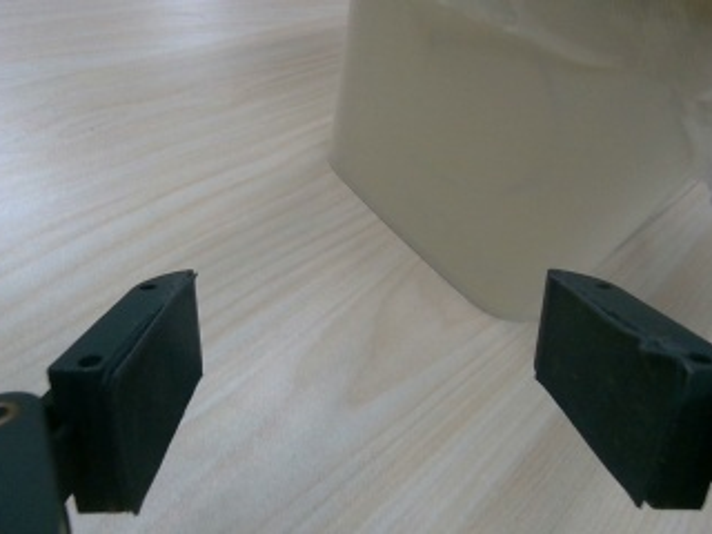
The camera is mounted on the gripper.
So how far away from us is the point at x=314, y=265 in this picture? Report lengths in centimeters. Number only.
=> 20.9
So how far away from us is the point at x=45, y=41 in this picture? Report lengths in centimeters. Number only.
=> 27.6
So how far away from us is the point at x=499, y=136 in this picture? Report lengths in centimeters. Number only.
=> 16.5
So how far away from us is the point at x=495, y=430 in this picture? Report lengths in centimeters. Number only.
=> 17.8
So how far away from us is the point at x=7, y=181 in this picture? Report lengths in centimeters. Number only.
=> 20.3
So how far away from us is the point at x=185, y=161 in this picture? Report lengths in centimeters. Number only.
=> 23.3
